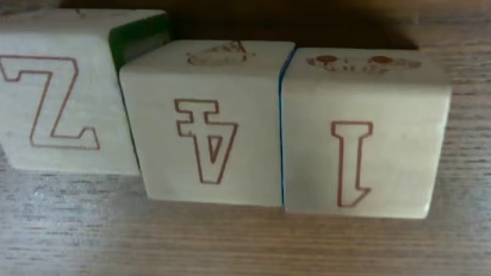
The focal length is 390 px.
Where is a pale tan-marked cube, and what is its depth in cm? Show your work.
Location: (364, 96)
Endpoints: (283, 131), (444, 135)
Size in pixels = sqrt((444 - 283)^2 + (135 - 131)^2) = 161 px
Real size: about 3.1 cm
Depth = focal length * real size / size in pixels = 390 * 3.1 / 161 = 7.5 cm
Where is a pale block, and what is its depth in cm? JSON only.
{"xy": [200, 87], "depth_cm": 7.2}
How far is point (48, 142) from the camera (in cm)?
8.3
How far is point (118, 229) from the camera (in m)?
0.133
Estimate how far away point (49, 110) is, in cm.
7.9
